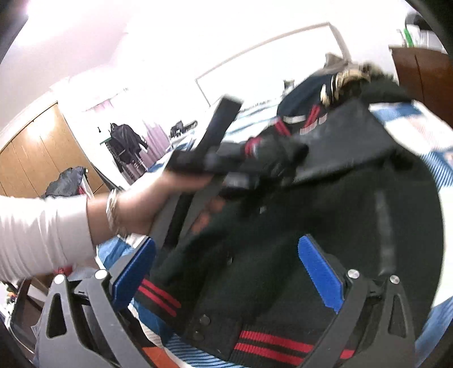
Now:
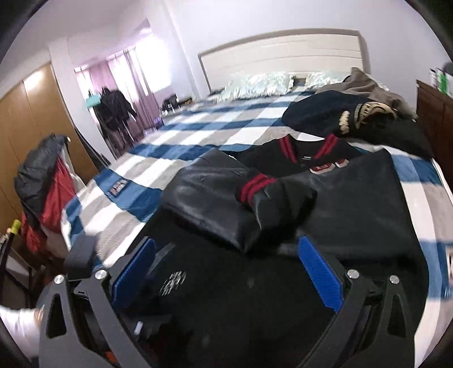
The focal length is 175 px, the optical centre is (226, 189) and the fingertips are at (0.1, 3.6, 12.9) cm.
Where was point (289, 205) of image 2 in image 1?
[285, 151]
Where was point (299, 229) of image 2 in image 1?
[298, 168]
